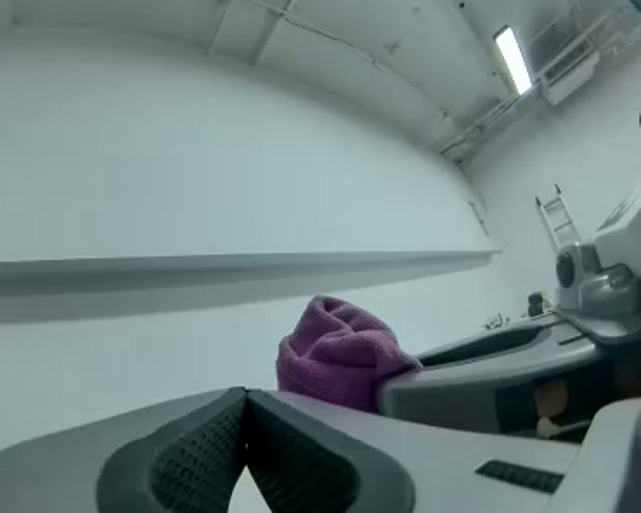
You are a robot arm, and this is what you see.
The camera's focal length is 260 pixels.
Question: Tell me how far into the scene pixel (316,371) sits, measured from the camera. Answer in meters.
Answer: 0.134

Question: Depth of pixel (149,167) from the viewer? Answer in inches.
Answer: 31.8

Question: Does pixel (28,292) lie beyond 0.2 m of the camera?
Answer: Yep

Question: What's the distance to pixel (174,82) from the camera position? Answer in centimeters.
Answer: 108.8

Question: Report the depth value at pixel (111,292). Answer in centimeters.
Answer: 69.0

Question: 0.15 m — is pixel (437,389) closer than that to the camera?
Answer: Yep

